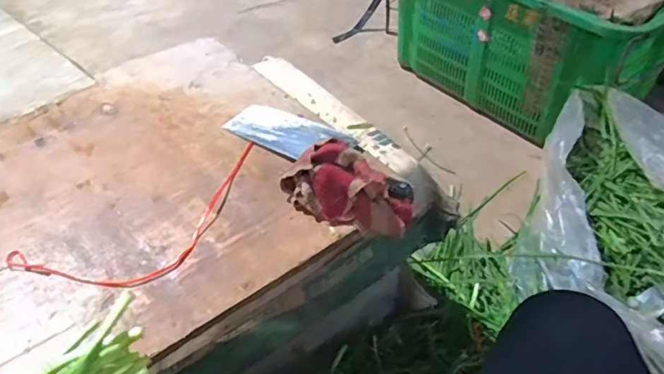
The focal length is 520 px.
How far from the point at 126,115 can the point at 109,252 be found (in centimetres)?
26.0

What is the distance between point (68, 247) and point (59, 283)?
0.046 m

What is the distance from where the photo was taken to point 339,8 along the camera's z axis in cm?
191.1

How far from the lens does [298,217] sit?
0.590m

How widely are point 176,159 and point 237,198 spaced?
115mm

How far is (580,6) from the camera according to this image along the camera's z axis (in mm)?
1588

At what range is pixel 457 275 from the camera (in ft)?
3.247

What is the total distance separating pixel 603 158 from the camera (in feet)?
3.346

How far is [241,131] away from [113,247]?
23.2cm

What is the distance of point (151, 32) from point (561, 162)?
1.510m

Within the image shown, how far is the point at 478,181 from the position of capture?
51.25 inches

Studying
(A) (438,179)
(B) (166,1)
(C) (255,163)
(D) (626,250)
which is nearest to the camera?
(C) (255,163)

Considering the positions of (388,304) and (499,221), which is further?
(499,221)

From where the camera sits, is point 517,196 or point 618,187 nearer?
point 618,187

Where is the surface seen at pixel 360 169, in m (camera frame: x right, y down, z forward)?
(0.032, -0.019, 0.578)

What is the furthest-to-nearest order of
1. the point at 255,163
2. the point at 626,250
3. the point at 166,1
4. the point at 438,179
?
1. the point at 166,1
2. the point at 438,179
3. the point at 626,250
4. the point at 255,163

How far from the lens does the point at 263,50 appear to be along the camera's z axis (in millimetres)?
1867

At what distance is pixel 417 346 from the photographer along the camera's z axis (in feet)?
2.668

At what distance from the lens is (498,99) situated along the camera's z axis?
1339 mm

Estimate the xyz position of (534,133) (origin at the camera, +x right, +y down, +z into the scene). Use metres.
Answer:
(0.521, -0.137, 1.318)

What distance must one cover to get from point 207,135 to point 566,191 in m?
0.563

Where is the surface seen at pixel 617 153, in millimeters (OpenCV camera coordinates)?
(559, -65, 997)

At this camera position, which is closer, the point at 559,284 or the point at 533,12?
the point at 559,284
